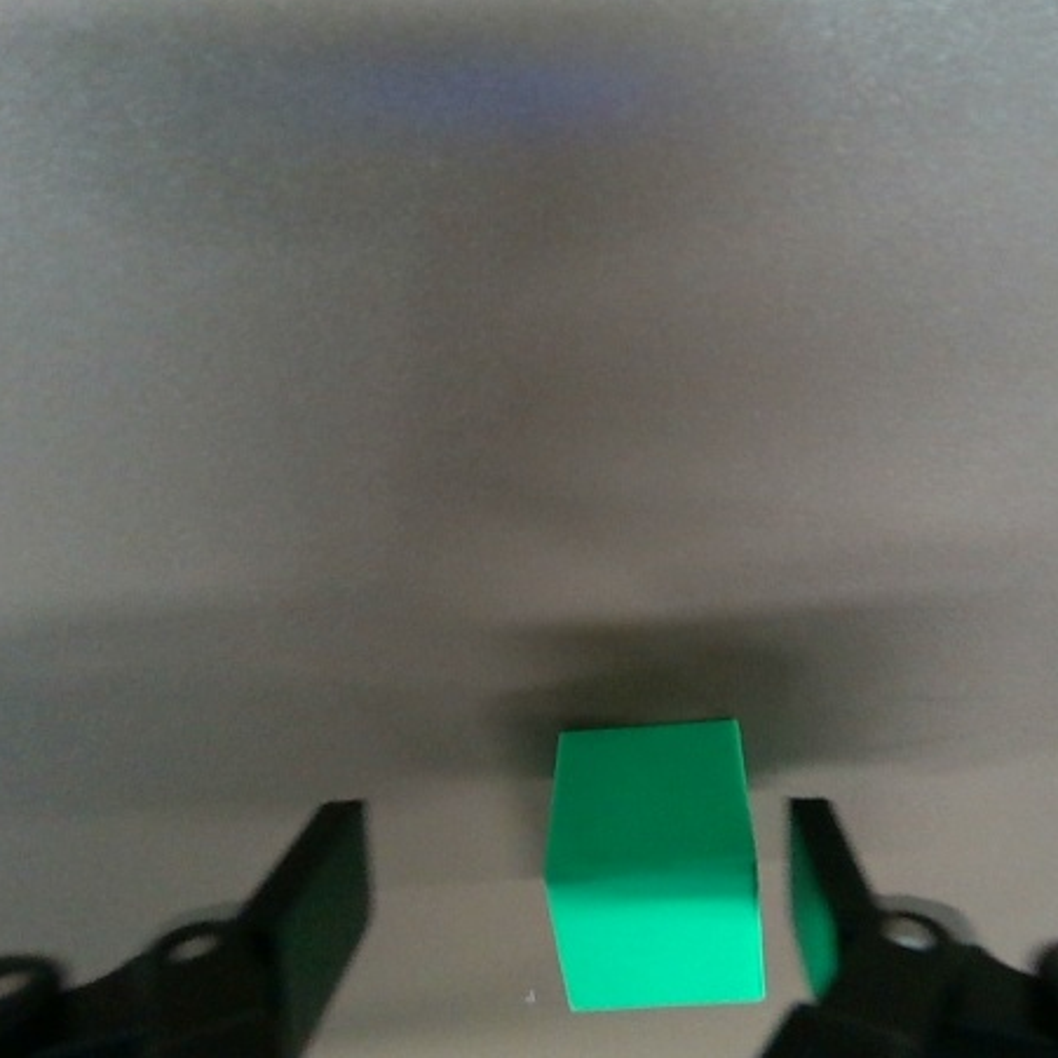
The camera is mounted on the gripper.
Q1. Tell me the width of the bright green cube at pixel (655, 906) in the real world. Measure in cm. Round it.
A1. approx. 3 centimeters

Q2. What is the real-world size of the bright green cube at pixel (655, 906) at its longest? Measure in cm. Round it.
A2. approx. 5 centimeters

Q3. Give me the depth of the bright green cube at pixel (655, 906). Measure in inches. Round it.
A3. approx. 6 inches

